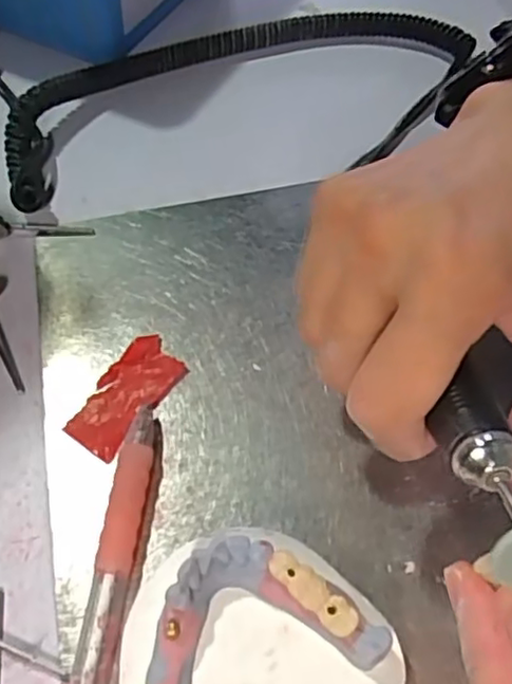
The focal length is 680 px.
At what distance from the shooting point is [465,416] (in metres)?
0.164

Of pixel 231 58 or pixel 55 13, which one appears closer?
pixel 55 13

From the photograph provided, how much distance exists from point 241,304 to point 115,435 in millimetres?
72

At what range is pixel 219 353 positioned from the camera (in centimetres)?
26.4

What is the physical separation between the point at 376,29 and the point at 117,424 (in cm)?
25.7

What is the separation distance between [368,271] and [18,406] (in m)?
0.144

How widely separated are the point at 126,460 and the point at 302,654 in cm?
8.2

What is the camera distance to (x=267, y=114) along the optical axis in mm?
337

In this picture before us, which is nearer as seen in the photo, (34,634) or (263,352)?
(34,634)

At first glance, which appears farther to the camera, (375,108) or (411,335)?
(375,108)

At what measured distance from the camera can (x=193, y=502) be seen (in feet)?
0.771

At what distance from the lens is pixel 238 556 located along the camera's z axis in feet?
0.645

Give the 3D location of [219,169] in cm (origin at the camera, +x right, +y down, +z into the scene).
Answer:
(-1.7, -8.1, 31.6)

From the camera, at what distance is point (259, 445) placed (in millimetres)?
245

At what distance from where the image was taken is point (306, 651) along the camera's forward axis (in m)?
0.199

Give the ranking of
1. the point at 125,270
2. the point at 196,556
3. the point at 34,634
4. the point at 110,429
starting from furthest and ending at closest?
1. the point at 125,270
2. the point at 110,429
3. the point at 34,634
4. the point at 196,556

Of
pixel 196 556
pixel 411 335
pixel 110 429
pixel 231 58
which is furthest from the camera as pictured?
pixel 231 58

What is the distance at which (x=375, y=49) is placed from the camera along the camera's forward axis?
1.194ft

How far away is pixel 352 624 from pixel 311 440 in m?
0.071

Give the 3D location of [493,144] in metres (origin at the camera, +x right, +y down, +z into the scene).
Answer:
(0.074, -0.061, 0.209)

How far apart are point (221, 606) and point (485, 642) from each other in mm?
77

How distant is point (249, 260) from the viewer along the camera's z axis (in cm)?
28.7

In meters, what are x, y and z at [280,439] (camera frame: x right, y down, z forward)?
(0.009, 0.034, 0.246)
